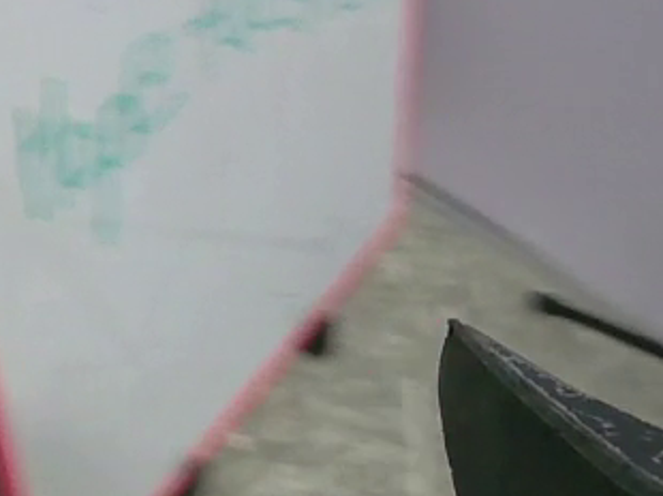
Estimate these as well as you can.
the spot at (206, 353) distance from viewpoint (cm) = 43.8
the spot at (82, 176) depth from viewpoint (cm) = 31.4
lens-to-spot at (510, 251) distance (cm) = 80.4
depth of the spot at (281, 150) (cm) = 46.5
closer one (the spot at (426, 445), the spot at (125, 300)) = spot at (125, 300)
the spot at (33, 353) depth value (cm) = 31.0
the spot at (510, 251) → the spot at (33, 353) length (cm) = 56.8
